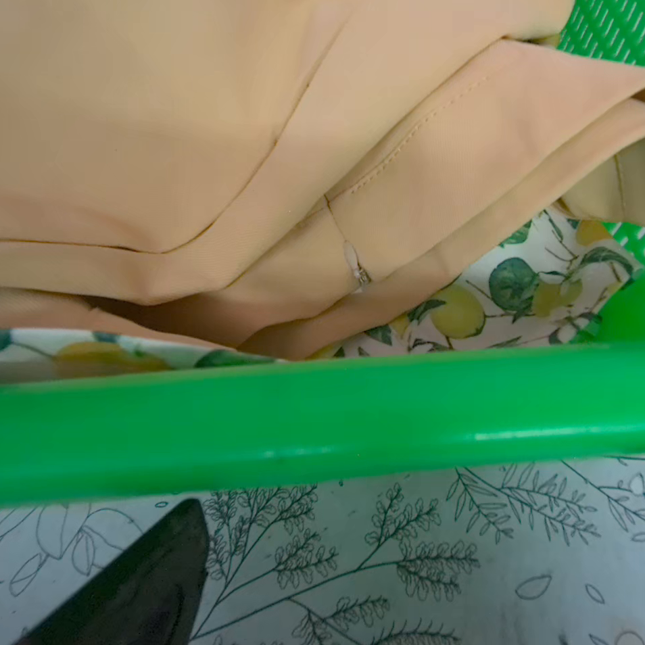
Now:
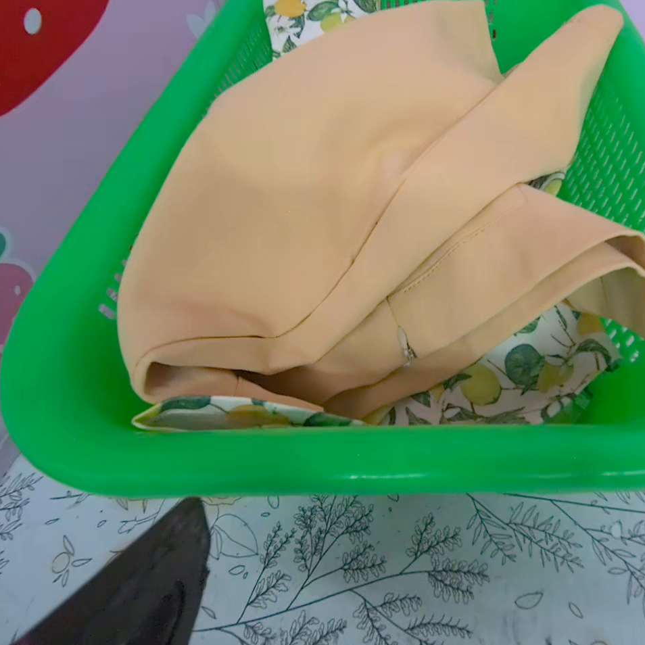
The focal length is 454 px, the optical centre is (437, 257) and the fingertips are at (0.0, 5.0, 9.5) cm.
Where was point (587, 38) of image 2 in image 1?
out of view
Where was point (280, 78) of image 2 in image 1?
out of view
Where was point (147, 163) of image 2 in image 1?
out of view
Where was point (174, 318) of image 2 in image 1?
out of view
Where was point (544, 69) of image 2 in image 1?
out of view
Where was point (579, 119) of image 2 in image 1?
out of view
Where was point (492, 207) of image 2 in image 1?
[474, 64]
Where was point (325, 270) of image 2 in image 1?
[234, 159]
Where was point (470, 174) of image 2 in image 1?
[441, 20]
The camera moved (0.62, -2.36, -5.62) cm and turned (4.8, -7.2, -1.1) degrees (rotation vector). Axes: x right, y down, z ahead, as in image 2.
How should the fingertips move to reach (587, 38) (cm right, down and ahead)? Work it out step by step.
Match in image 1: out of view, so can't triangulate
Estimated depth ≈ 23.9 cm
Right of the camera ≈ 8.0 cm
Down from the camera ≈ -10.8 cm
Offset = (right, down, depth) − fingertips = (8.0, -10.8, 23.9) − (0.0, 5.0, 9.5) = (8.0, -15.8, 14.4) cm
Between the fingers? no
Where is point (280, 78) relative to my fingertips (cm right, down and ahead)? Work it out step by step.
Match in image 1: out of view, so can't triangulate
Estimated depth ≈ 24.0 cm
Right of the camera ≈ -8.3 cm
Down from the camera ≈ -8.9 cm
Offset = (right, down, depth) − fingertips = (-8.3, -8.9, 24.0) − (0.0, 5.0, 9.5) = (-8.3, -13.9, 14.5) cm
Between the fingers? no
